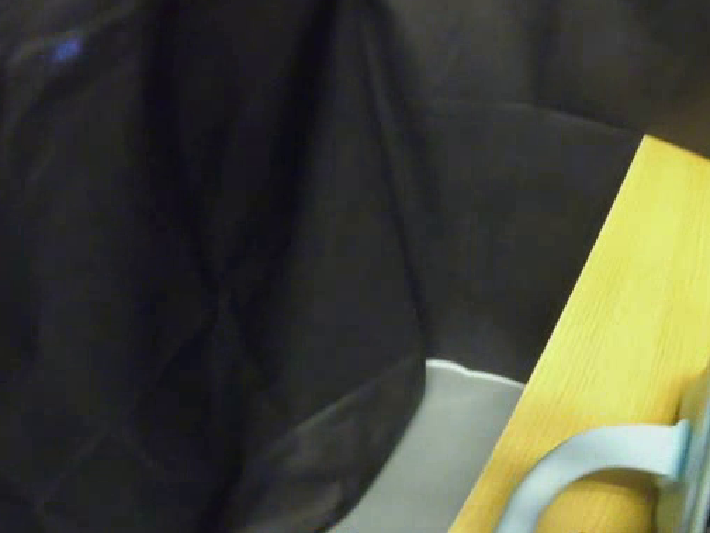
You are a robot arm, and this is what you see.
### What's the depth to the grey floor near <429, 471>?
The distance from the camera to the grey floor near <429, 471> is 81.3 cm.

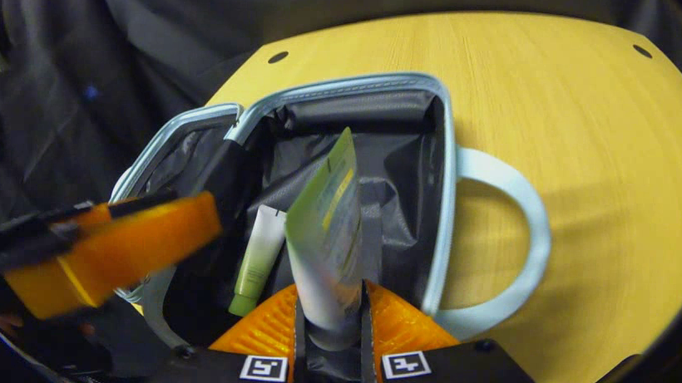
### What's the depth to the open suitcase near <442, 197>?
The distance from the camera to the open suitcase near <442, 197> is 16.2 cm.

